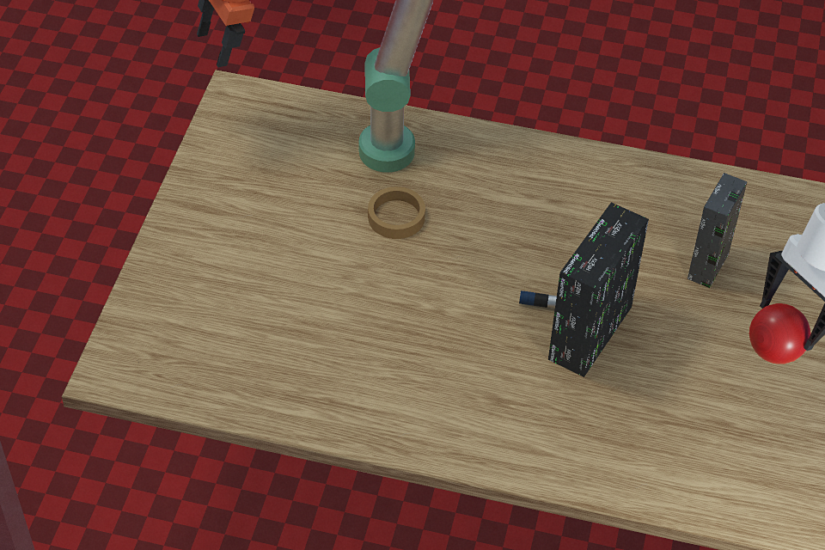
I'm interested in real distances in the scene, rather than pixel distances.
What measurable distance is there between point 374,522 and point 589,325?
3.756 ft

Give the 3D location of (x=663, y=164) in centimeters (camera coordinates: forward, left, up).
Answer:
(278.5, -42.8, 18.9)

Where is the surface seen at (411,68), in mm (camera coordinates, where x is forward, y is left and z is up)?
(4276, 3, 543)

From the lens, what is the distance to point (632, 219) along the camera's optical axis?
95.22 inches

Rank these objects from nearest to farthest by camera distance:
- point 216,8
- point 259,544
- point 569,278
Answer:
1. point 569,278
2. point 216,8
3. point 259,544

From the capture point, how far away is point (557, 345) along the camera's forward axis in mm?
2477

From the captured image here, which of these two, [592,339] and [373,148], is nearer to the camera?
[592,339]

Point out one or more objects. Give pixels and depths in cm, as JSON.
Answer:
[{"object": "battery", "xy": [537, 299], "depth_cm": 256.7}]

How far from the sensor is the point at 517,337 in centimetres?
254.2

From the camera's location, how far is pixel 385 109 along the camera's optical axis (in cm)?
265.4

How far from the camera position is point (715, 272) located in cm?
260.2

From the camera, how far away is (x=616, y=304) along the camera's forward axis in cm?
247.7

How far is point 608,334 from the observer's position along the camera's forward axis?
2515 millimetres

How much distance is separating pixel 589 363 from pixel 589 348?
0.06 meters

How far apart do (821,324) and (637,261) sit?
459 millimetres

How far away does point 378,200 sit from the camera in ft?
8.86

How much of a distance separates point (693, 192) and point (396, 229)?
1.678ft

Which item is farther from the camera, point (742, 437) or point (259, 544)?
point (259, 544)
